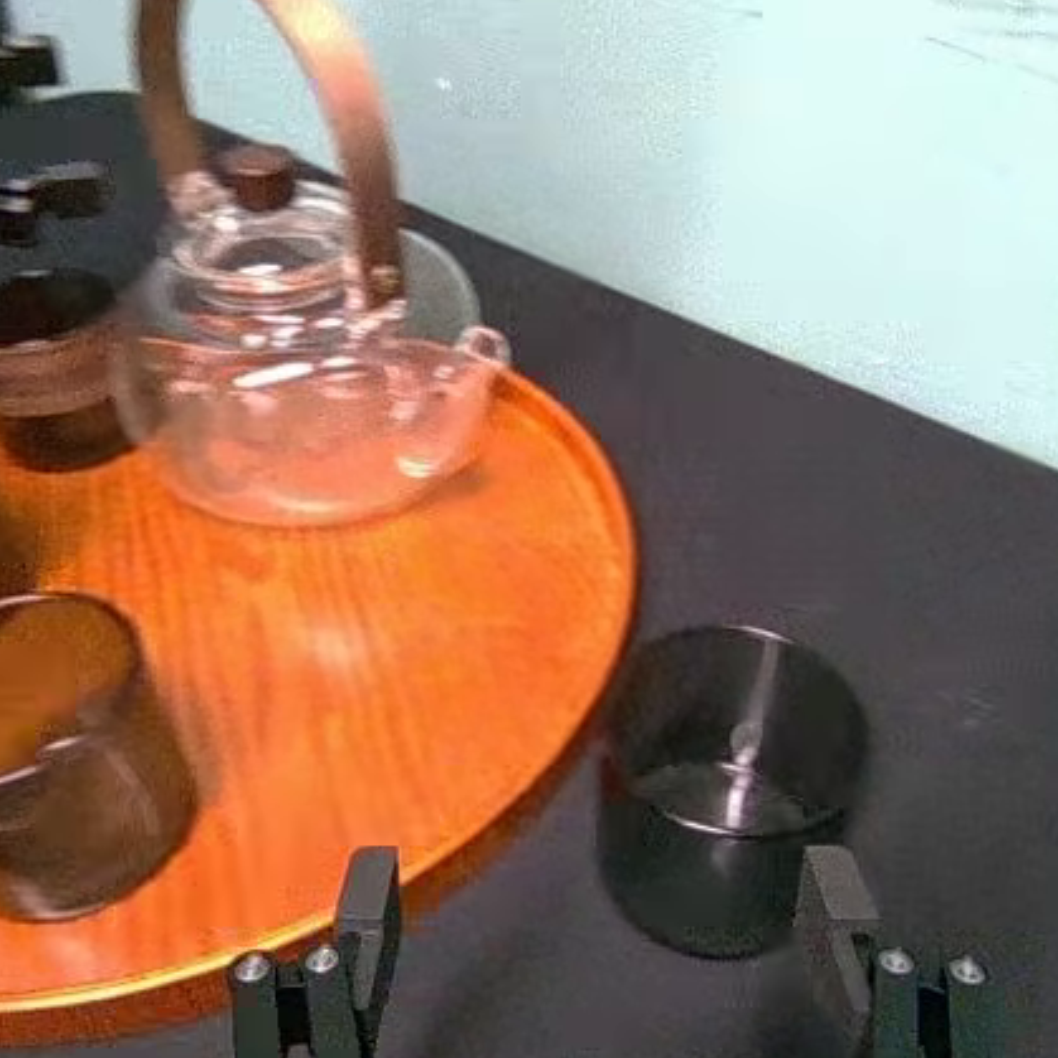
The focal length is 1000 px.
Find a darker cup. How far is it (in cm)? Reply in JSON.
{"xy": [731, 763], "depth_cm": 29.6}
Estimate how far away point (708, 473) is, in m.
0.405
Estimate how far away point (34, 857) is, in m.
0.239
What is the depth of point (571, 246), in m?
0.548
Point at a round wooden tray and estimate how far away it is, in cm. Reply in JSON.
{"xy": [372, 683], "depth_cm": 32.1}
